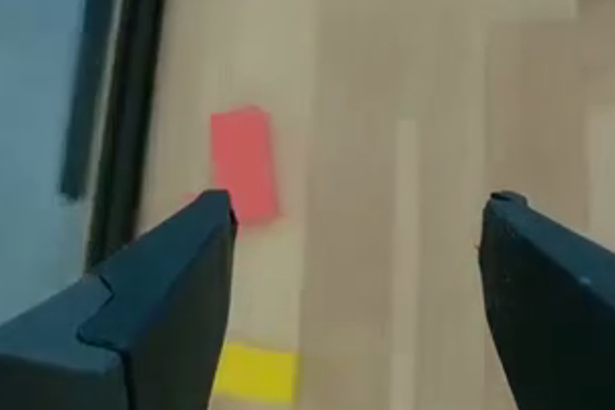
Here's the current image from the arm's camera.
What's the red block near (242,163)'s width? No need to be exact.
~3 centimeters.
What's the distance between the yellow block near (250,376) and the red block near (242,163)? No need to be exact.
~11 centimeters.
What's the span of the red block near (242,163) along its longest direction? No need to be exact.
~7 centimeters.
